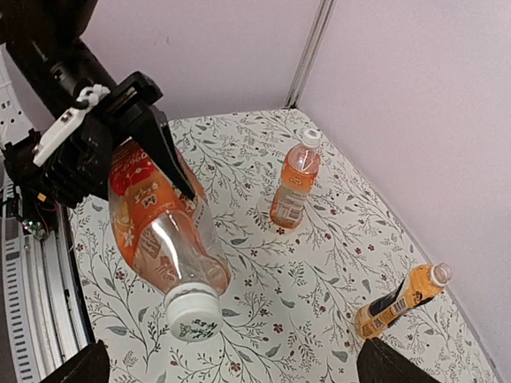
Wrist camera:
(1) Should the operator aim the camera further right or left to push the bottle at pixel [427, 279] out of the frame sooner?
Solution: left
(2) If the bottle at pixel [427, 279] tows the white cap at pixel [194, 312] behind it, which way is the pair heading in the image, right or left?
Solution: right
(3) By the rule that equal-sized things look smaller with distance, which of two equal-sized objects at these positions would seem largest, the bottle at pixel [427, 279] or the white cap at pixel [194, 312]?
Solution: the white cap
